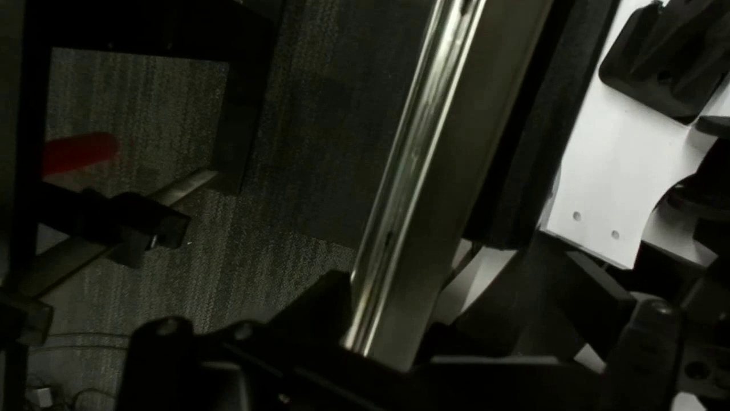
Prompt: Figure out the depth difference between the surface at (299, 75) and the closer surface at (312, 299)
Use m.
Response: approx. 0.722 m

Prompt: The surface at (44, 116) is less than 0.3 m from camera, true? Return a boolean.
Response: true

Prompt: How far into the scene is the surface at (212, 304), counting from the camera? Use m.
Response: approx. 1.022 m

